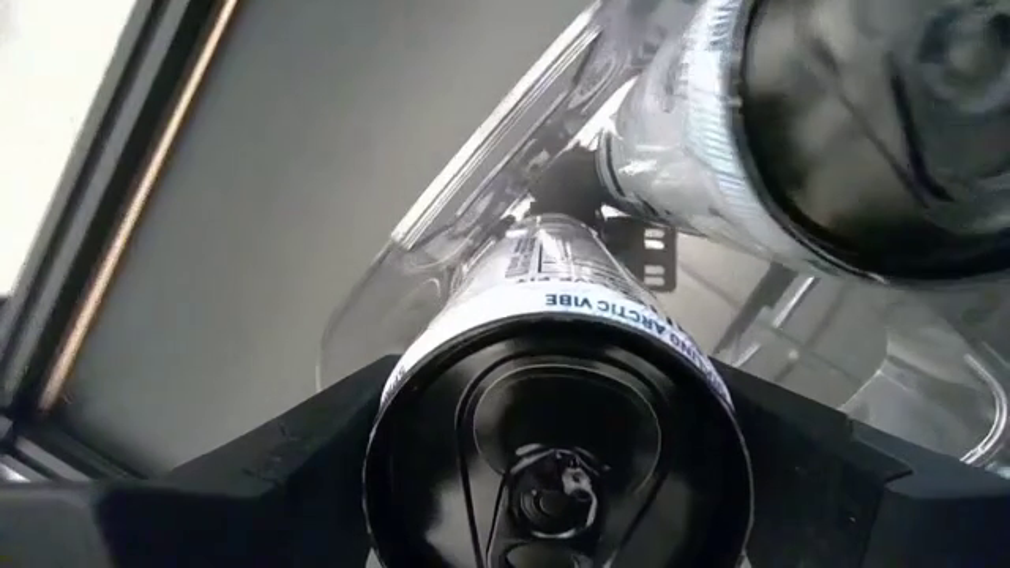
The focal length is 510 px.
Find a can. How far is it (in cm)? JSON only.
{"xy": [556, 458], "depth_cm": 7.3}
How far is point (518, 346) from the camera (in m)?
0.07
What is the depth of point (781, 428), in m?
0.08
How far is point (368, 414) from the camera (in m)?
0.08
